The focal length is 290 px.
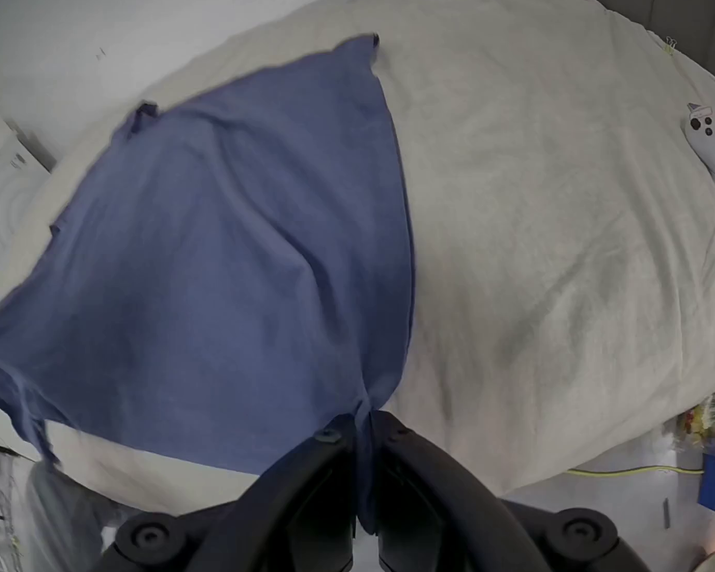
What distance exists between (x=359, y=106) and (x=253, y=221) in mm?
151

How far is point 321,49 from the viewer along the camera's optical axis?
0.368 metres

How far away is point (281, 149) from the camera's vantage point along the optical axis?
0.242 m

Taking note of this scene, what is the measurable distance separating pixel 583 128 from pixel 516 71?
116mm

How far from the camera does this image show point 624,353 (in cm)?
12.1

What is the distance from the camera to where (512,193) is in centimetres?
17.9

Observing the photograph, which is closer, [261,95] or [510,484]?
[510,484]

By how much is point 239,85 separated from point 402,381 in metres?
0.450

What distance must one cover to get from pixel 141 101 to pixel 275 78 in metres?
0.699

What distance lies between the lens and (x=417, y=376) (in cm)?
14.9

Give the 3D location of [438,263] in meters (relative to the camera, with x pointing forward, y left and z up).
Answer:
(0.171, -0.048, 0.013)

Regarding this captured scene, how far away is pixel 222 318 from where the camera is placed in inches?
7.73

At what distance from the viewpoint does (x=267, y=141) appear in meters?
0.254

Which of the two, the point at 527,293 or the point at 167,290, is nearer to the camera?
the point at 527,293

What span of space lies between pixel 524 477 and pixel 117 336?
0.339 m

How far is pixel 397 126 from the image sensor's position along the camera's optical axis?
9.27 inches

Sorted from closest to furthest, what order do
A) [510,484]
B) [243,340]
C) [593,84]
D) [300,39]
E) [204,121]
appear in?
[510,484]
[243,340]
[593,84]
[204,121]
[300,39]

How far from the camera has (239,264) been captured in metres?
0.205

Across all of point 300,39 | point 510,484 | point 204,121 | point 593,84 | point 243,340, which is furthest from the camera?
point 300,39

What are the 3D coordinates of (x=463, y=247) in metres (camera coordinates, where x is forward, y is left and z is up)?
(0.171, -0.064, 0.024)

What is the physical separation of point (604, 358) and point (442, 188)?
15.2 cm

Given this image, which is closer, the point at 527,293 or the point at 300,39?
the point at 527,293

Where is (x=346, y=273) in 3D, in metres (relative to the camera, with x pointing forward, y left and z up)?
(0.180, 0.007, 0.008)
